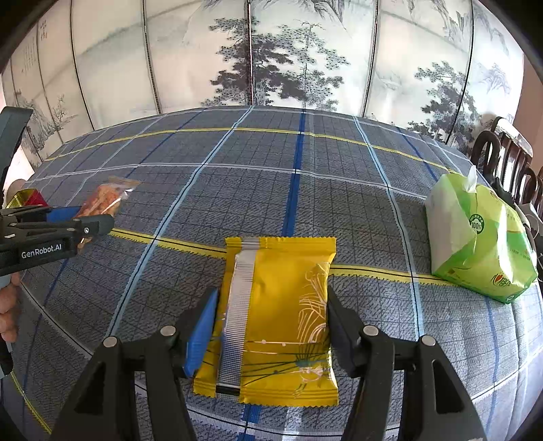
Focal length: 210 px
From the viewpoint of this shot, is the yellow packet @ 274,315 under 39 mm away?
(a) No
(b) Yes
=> a
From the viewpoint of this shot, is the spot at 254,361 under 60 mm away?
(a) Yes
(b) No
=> b
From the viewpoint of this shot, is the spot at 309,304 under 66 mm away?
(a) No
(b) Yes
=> a
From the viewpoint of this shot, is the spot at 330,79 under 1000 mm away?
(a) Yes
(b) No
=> a
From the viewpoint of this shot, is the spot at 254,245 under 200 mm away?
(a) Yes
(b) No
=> a
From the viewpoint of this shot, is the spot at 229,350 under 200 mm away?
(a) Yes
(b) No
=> a
